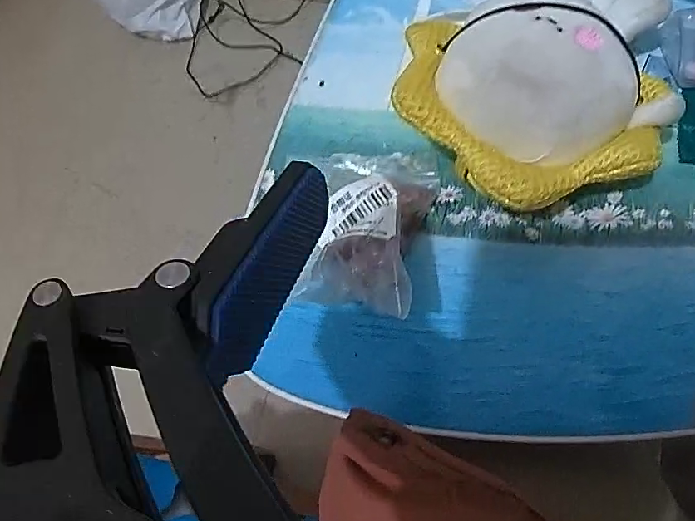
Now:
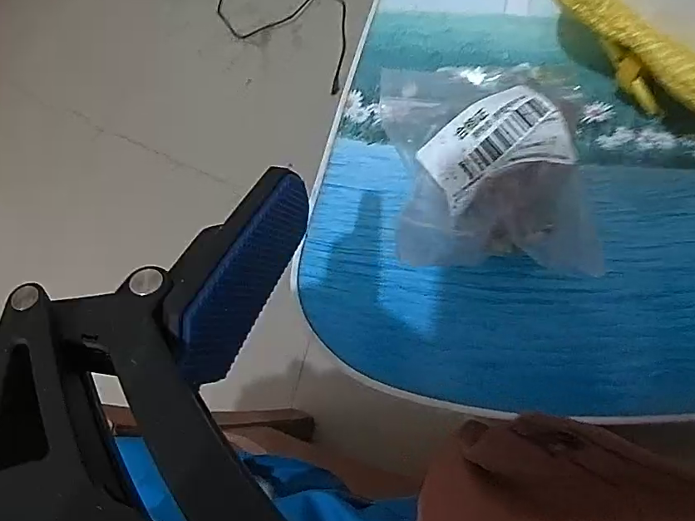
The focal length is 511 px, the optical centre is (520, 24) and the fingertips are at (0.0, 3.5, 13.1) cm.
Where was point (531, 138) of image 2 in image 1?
[374, 217]
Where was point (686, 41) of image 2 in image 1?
[499, 146]
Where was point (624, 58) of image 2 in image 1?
[456, 157]
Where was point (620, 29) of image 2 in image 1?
[445, 136]
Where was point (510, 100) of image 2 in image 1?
[368, 186]
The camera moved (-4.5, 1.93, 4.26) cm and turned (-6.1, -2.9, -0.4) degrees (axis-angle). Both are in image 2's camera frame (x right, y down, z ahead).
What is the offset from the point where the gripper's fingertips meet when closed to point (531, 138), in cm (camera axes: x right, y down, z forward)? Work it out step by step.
Same point in image 1: (374, 217)
Lens distortion: too large to triangulate
Depth ≈ 12.8 cm
Right of the camera = (x - centre x) * depth / focal length = (531 - 520) * 12.8 / 511 = 0.3 cm
Down from the camera = (y - centre y) * depth / focal length = (138 - 24) * 12.8 / 511 = 2.9 cm
Offset = (right, down, depth) - fingertips = (0.3, 2.9, 12.8) - (0.0, 3.5, 13.1) = (0.3, -0.6, -0.3) cm
Would the fingertips close on that exact spot? yes
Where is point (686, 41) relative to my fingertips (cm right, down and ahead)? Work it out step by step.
Same point in image 1: (499, 146)
Lens distortion: small
With the camera's turn undone = (499, 146) rotated by (6.1, 2.9, 0.4) degrees = (524, 90)
Disparity in x = 524 - 686 = -162 px
Pixels from centre = 524 - 520 = 4 px
Depth = (focal length * move right - pixels from centre * move ahead) / disparity = (511 * (-4.5) - 4 * 4.26) / (-162) = (-2299.5 - 17.04) / (-162) = -2316.54 / (-162) = 14.3 cm
Right of the camera ≈ 4.8 cm
Down from the camera ≈ 0.5 cm
Offset = (right, down, depth) - fingertips = (4.8, 0.5, 14.3) - (0.0, 3.5, 13.1) = (4.8, -3.0, 1.2) cm
Would the fingertips close on that exact spot? no
